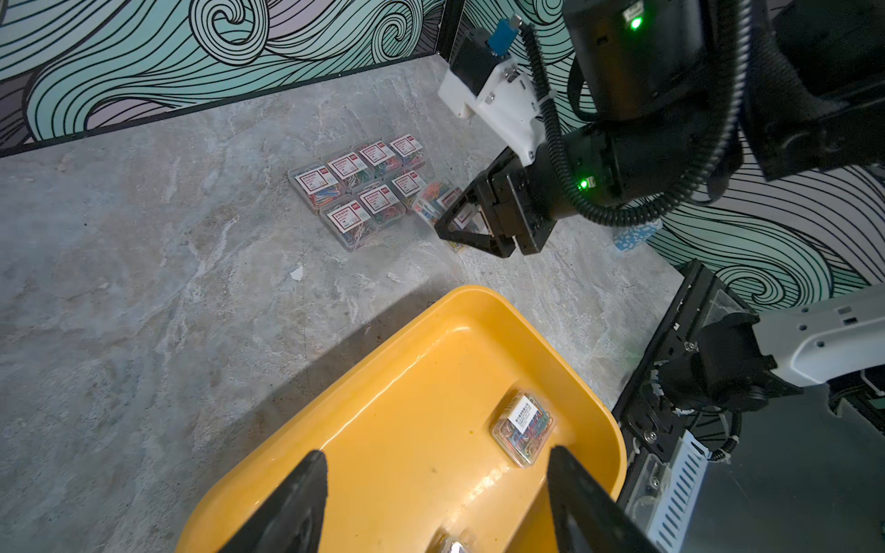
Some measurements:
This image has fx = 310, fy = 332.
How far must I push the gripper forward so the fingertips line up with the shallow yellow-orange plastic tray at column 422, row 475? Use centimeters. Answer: 14 cm.
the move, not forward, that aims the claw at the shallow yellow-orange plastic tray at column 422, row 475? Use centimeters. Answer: Left 1 cm; down 22 cm.
